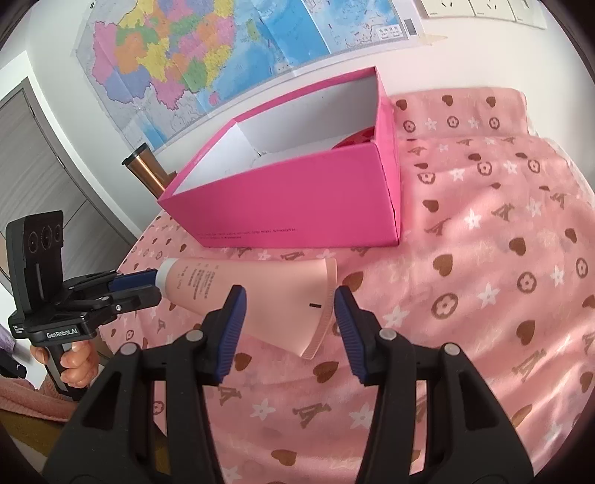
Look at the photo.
What is the depth value of point (302, 184)?
A: 0.279 m
B: 0.172 m
C: 0.739 m
D: 0.454 m
B
Range to point (223, 149)?
A: 3.421 m
B: 0.391 m
C: 0.806 m
D: 1.660 m
B
What is the direct line distance between point (376, 226) and point (223, 149)?
A: 0.195 m
B: 0.321 m
B
depth check: point (132, 121) vs point (376, 226), which is farther
A: point (132, 121)
B: point (376, 226)
A
Determine whether point (135, 98) is positioned farther from the camera than point (232, 346).
A: Yes
B: No
A
